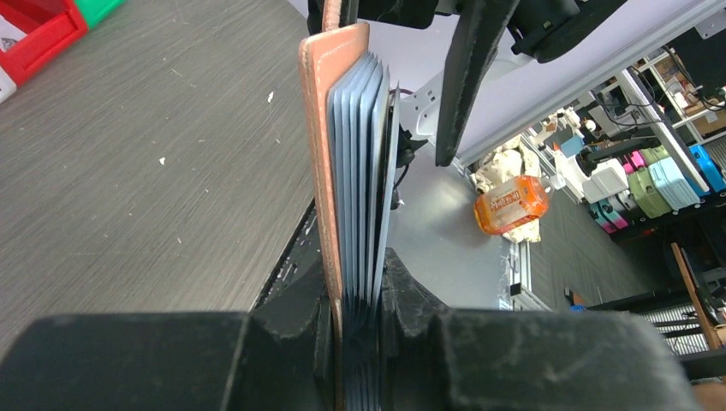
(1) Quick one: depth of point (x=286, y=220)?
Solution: About 540 mm
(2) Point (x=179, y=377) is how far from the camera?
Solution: About 31 mm
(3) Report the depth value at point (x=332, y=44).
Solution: About 75 mm
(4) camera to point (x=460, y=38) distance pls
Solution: About 148 mm
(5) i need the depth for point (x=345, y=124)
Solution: About 74 mm
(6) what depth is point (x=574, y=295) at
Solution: About 3399 mm
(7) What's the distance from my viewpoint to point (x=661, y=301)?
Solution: About 3293 mm
